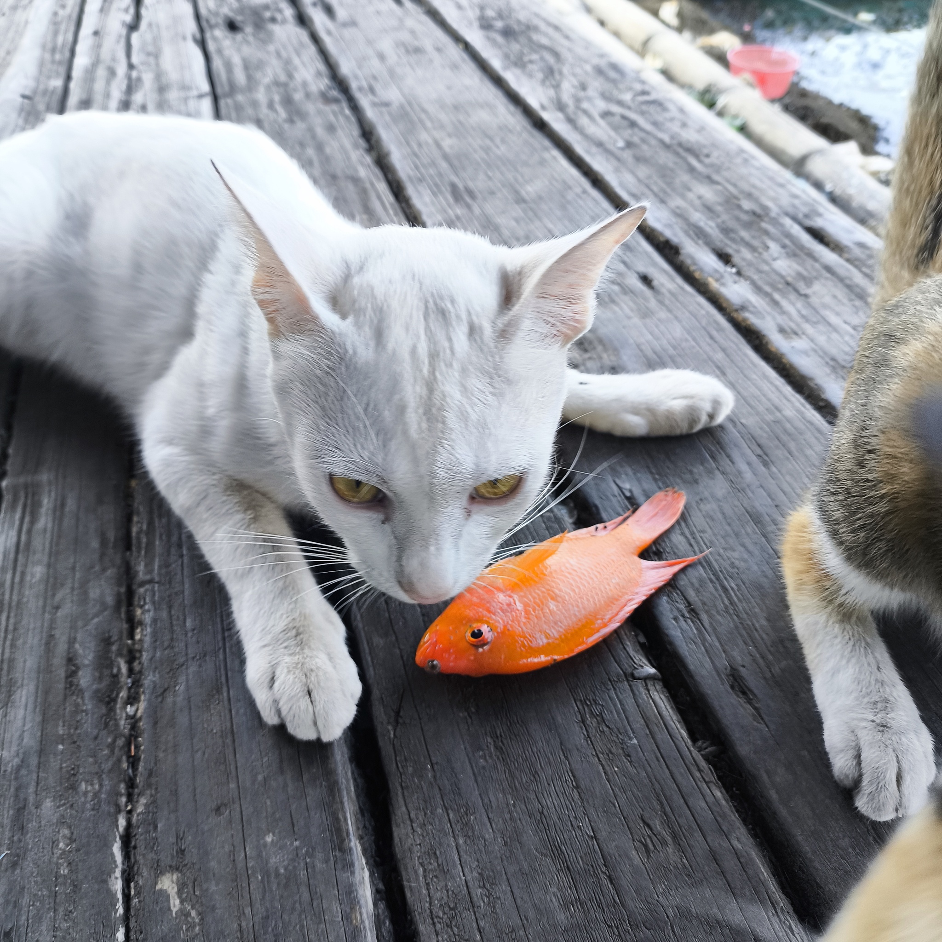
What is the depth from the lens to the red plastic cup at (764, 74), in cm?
115.9
